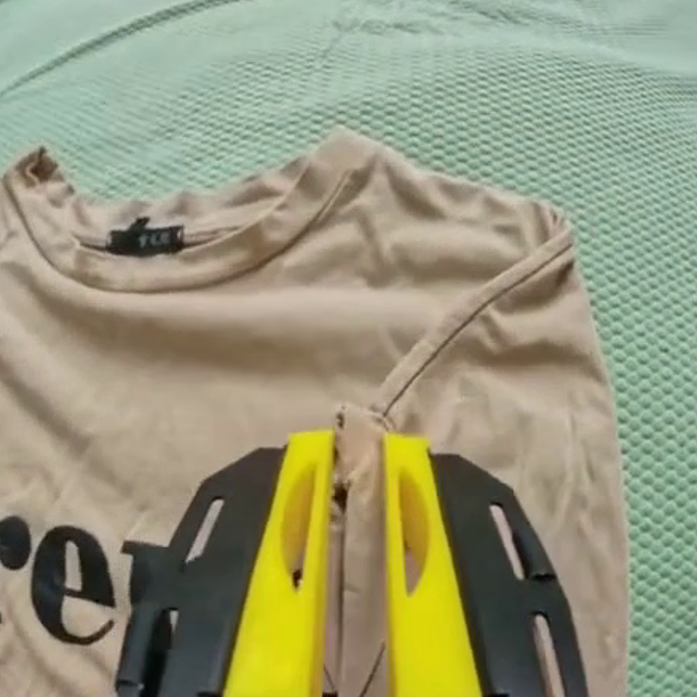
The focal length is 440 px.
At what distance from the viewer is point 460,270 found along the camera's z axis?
0.625 ft

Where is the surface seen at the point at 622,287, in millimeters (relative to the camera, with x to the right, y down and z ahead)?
(125, -33, 185)

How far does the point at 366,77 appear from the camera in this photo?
0.760 feet

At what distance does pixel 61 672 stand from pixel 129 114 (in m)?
0.301

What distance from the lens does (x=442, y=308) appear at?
0.186 metres

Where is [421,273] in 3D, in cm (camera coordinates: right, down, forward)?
(3.1, -3.3, 19.1)

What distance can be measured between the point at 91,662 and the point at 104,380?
12.9cm

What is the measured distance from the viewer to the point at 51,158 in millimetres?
219

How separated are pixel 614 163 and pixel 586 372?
0.126m

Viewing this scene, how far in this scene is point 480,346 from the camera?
0.179 m

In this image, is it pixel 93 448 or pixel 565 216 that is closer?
pixel 93 448

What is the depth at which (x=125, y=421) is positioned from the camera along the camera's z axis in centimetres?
17.8

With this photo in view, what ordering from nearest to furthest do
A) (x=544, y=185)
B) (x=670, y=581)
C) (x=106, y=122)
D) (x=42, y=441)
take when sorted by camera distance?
(x=670, y=581), (x=42, y=441), (x=544, y=185), (x=106, y=122)

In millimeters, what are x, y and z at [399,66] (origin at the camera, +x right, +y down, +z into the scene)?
(27, -164, 235)

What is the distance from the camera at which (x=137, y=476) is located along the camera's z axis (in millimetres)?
171

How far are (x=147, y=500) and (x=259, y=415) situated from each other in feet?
0.197

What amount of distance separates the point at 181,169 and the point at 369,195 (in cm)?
9.7

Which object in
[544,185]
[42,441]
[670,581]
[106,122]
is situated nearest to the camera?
[670,581]

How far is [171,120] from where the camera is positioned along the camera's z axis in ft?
0.755

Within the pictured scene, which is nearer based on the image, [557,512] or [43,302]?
[557,512]

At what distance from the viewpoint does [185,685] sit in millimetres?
51

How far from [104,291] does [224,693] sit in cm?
19.1

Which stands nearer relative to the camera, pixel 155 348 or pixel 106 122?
pixel 155 348
